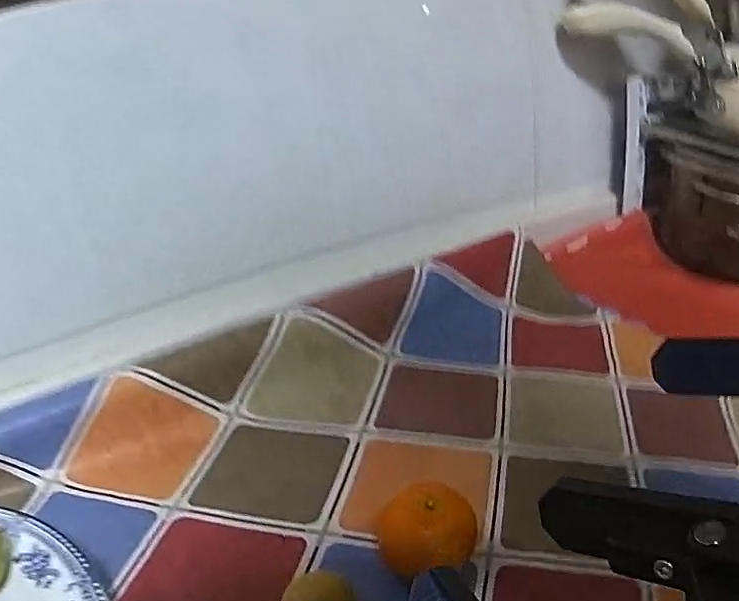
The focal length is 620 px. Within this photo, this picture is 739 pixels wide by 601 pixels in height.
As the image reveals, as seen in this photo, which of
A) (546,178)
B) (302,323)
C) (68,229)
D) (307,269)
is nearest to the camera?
(68,229)

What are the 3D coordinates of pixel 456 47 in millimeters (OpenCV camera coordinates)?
(73, -187, 430)

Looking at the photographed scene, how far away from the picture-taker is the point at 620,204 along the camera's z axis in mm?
594

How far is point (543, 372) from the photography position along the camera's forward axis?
0.383 metres

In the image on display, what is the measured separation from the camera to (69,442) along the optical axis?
0.957ft

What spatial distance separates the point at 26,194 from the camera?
27.8 cm

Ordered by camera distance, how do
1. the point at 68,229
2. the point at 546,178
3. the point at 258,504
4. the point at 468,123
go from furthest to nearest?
the point at 546,178, the point at 468,123, the point at 68,229, the point at 258,504

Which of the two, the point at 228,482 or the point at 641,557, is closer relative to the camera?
the point at 641,557

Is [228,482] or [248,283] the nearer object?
[228,482]

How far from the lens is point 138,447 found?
1.012 feet

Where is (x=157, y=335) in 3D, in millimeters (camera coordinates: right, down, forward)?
(-121, 19, 338)

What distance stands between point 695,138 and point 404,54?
0.963 ft

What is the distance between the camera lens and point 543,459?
30.6 cm

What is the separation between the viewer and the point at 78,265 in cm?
30.8

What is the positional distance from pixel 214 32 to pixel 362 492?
25.8cm

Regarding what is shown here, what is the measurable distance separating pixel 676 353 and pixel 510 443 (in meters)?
0.151

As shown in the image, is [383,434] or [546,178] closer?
[383,434]

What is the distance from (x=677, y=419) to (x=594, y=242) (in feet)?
0.803

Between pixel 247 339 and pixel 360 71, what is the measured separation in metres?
0.190

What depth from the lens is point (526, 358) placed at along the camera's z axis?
0.396m

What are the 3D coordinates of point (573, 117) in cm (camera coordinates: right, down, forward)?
(19.8, -17.3, 54.1)

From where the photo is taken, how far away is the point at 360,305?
0.392 metres

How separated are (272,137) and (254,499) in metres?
0.210
